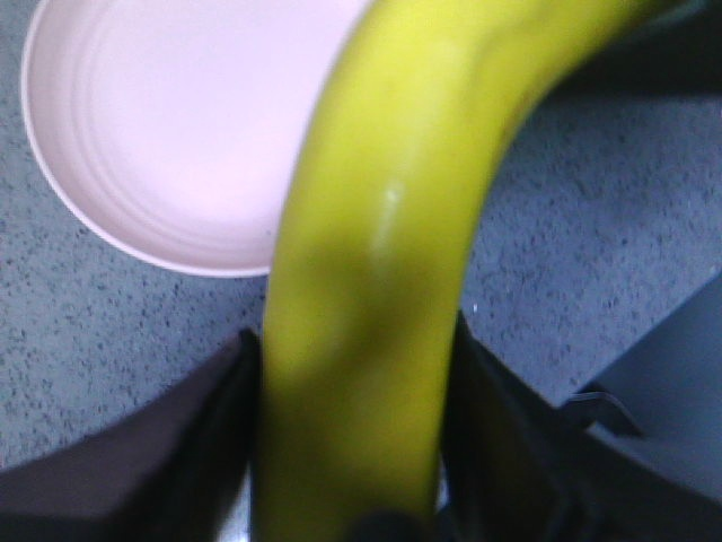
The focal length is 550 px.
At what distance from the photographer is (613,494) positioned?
0.221 feet

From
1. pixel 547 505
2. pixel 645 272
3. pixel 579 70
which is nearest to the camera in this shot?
pixel 547 505

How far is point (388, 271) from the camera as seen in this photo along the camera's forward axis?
0.312 ft

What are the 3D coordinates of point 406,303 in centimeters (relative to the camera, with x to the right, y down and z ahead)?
(0.8, 1.0, 9.6)

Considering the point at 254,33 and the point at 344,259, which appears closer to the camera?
the point at 344,259

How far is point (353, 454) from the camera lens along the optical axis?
0.097 meters

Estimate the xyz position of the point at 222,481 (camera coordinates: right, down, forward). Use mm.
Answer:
(-23, 39, 92)

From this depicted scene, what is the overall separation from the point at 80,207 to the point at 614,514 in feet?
0.802

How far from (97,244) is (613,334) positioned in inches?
9.88

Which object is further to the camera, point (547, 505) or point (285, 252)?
point (285, 252)

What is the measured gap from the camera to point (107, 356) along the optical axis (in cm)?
25.8

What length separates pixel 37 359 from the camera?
0.844 ft

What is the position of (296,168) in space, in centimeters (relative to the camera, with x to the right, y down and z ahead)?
(-1.2, -1.5, 10.4)

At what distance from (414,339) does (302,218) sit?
0.096ft

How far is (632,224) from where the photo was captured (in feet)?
0.905

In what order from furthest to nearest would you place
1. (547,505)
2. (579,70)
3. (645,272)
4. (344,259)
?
(645,272) → (579,70) → (344,259) → (547,505)

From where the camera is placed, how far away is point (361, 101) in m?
0.096

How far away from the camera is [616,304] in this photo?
0.267m

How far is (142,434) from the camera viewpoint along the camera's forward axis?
0.077m

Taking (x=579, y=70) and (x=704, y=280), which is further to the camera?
(x=704, y=280)

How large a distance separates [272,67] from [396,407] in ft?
0.752

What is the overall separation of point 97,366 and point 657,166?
0.289 m

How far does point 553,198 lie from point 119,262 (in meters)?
0.216
